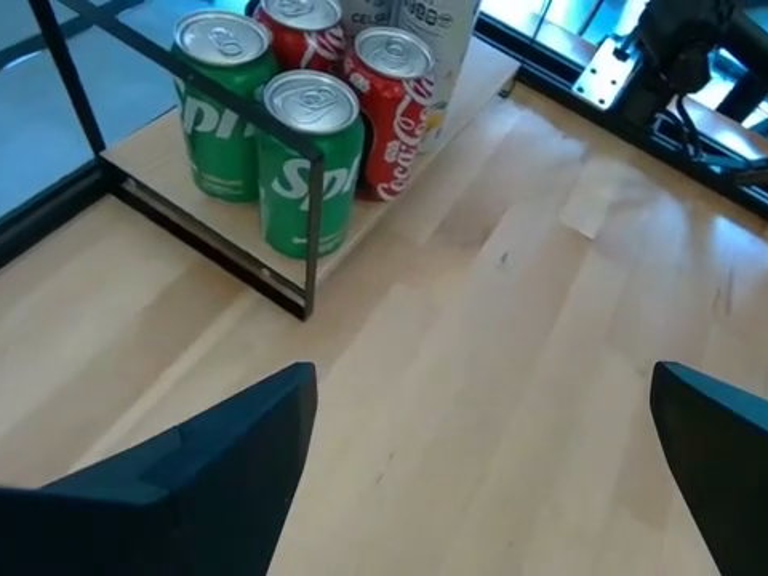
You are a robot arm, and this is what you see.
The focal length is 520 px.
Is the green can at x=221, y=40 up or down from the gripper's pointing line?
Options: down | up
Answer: up
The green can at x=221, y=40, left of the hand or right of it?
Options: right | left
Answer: left
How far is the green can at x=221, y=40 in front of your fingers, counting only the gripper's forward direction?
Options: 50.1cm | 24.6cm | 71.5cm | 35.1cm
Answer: 24.6cm
